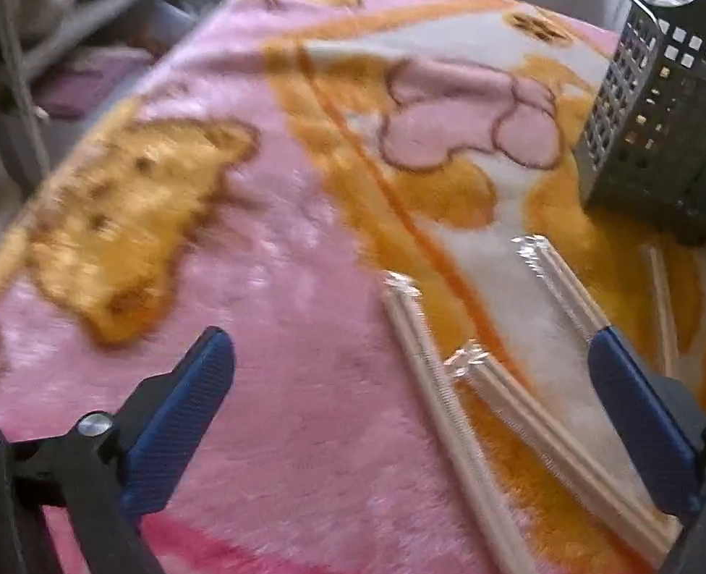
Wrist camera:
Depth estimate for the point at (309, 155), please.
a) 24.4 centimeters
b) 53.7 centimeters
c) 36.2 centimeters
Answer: a) 24.4 centimeters
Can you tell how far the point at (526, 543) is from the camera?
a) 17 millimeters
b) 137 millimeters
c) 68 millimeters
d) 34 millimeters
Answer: b) 137 millimeters
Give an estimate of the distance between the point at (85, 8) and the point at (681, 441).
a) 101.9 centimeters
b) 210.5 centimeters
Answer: a) 101.9 centimeters
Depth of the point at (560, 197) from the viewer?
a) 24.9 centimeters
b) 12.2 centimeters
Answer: a) 24.9 centimeters
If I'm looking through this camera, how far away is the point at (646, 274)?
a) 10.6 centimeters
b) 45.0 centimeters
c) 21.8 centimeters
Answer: c) 21.8 centimeters
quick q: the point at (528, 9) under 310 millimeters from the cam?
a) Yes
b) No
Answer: b) No
